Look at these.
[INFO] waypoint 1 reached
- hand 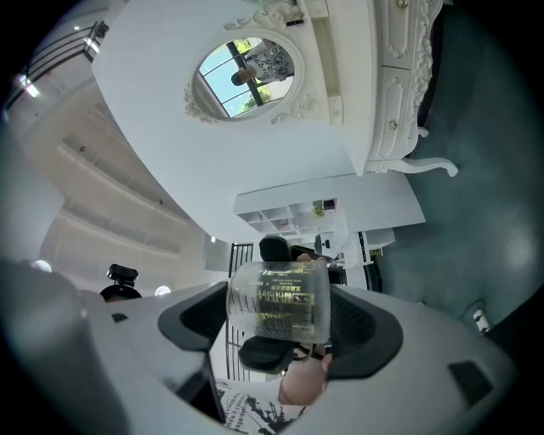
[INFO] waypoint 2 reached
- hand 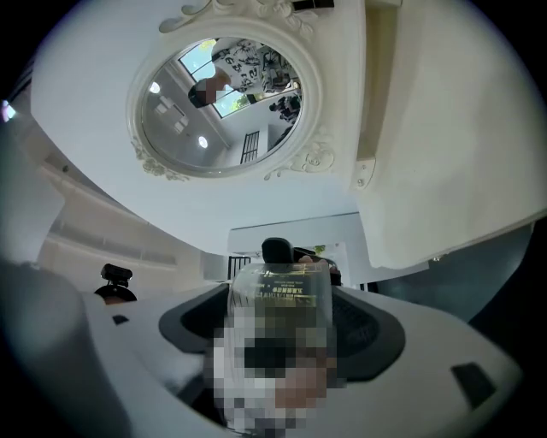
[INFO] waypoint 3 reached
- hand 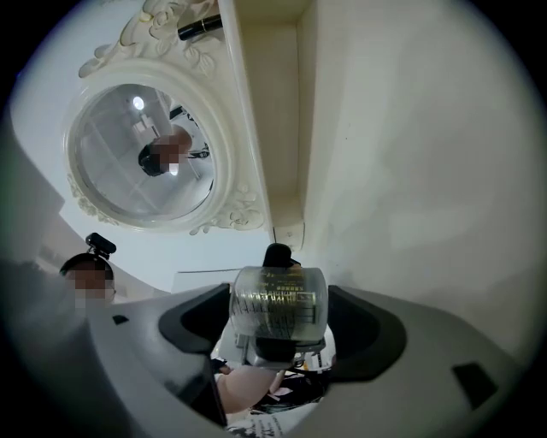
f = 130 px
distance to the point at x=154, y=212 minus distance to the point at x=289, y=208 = 8 centimeters
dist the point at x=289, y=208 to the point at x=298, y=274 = 24 centimeters
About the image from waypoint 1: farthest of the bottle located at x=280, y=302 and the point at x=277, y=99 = the point at x=277, y=99
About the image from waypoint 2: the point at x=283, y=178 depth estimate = 58 centimeters
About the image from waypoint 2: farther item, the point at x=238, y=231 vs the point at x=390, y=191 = the point at x=238, y=231
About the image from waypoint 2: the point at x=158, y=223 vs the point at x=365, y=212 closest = the point at x=365, y=212
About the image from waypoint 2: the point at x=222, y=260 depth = 403 centimeters
